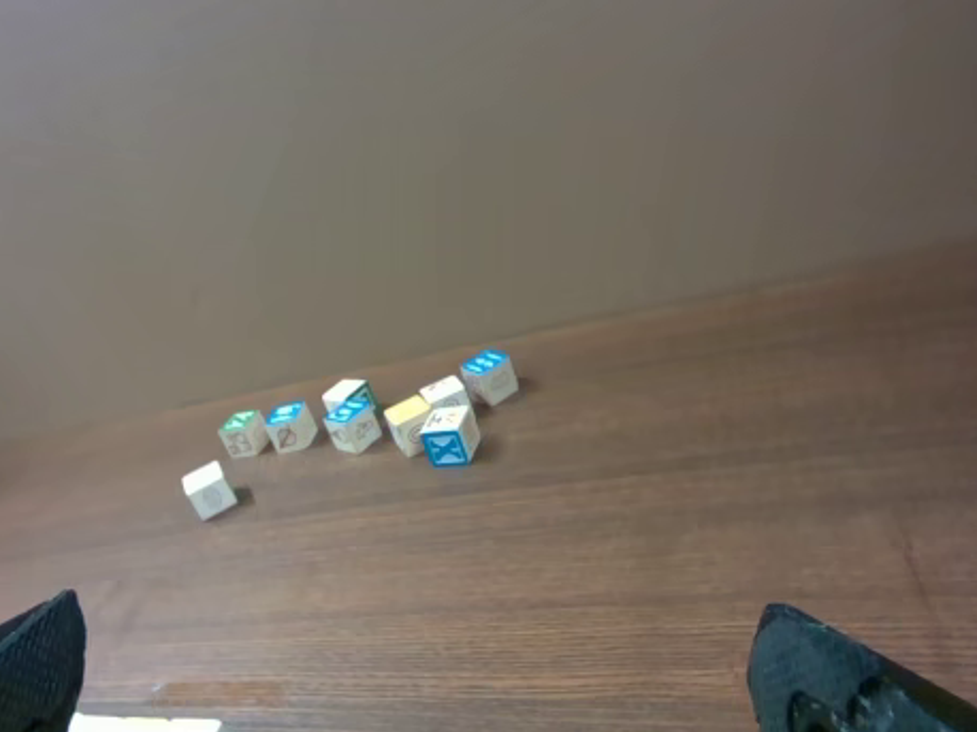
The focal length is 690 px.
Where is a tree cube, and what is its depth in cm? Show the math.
Position in the image: (451, 436)
Edge pixels: (421, 436), (481, 436)
Span in the image = 481 - 421 = 60 px
Physical span ≈ 4.2 cm
Depth = focal length × physical span / span in the image = 690 × 4.2 / 60 = 48.3 cm
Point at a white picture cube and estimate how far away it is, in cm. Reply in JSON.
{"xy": [207, 491], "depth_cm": 52.9}
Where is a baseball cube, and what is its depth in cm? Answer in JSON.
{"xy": [489, 372], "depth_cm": 53.3}
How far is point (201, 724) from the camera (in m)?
0.310
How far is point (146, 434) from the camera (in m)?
0.744
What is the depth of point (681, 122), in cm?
52.5
